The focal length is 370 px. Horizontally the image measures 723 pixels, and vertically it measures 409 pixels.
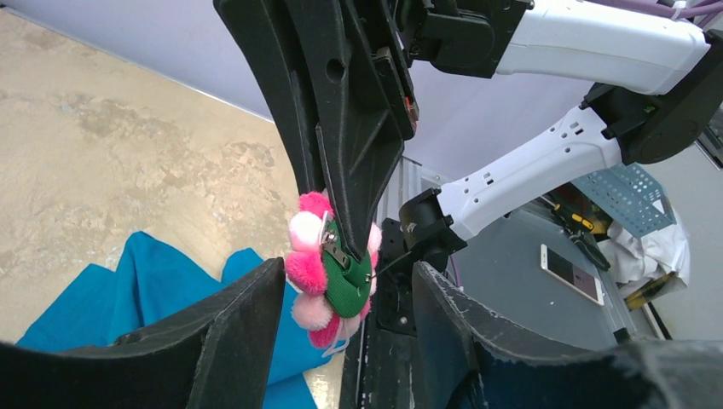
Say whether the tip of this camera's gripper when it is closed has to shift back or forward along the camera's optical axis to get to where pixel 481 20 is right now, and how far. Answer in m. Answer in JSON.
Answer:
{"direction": "forward", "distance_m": 0.097}

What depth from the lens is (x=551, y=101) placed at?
66.9 cm

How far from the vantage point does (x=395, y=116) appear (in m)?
0.203

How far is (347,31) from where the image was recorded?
0.541 ft

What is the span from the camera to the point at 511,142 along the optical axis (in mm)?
737

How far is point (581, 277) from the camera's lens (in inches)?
30.52

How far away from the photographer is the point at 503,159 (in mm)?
436

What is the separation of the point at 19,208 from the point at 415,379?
497mm

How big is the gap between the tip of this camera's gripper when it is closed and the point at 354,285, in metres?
0.022

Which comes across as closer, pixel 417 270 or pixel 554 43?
pixel 417 270

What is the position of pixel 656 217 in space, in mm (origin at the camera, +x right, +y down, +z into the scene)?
(698, 28, 873)

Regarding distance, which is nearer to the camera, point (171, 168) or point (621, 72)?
point (621, 72)

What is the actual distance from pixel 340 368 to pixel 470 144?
20.03 inches

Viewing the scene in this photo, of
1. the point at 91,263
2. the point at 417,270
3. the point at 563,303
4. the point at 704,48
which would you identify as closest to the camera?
the point at 417,270

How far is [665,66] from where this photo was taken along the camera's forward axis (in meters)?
0.305

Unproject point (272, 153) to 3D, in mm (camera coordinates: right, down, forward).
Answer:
(-159, -89, 627)

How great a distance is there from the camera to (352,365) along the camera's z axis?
448 mm

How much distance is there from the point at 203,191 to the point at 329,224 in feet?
1.366

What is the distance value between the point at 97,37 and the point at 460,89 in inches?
25.78

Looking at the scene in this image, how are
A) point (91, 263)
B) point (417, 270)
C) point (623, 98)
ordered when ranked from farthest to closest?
point (91, 263) → point (623, 98) → point (417, 270)

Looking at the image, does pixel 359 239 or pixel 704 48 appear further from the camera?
pixel 704 48

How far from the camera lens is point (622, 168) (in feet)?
3.063

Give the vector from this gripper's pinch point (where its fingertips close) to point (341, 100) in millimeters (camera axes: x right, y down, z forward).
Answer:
(-4, -72, 18)

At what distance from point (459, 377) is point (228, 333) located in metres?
0.051

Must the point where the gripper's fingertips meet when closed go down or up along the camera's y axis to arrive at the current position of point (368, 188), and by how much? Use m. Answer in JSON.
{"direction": "up", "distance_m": 0.033}

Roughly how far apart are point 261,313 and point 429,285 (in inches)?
2.00

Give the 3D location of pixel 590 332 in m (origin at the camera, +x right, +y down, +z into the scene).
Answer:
(0.415, 0.234, 0.673)
